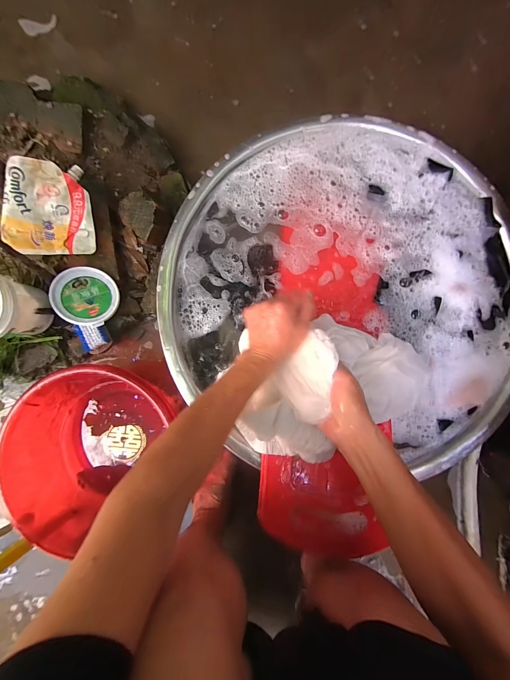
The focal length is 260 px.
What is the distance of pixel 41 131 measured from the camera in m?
0.589

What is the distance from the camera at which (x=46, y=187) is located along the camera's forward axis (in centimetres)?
50.5

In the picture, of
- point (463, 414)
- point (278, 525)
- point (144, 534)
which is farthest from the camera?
point (463, 414)

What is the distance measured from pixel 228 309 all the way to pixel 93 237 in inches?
14.12

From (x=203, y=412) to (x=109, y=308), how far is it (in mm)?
401

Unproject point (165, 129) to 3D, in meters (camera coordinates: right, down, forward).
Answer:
(-0.226, -0.533, 0.649)

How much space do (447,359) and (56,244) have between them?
785 millimetres

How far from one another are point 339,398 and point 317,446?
8.2 centimetres

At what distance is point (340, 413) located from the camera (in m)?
0.316

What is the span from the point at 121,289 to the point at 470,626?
0.706 meters

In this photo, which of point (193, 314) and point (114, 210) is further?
point (114, 210)

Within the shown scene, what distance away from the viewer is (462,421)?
441 millimetres

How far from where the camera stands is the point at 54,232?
1.730 feet

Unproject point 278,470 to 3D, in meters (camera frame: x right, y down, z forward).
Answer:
(0.036, 0.202, 0.396)

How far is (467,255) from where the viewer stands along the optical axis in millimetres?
453

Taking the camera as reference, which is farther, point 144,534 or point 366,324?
point 366,324

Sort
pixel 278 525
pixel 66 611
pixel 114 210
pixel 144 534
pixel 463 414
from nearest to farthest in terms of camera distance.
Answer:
pixel 66 611
pixel 144 534
pixel 278 525
pixel 463 414
pixel 114 210

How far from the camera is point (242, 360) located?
13.86 inches

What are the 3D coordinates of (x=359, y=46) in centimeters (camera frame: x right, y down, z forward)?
(26.1, -73.5, 64.2)

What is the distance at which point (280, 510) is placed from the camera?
38.6 cm

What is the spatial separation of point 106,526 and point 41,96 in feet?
2.846

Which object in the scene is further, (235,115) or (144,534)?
(235,115)

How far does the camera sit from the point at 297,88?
2.101 ft
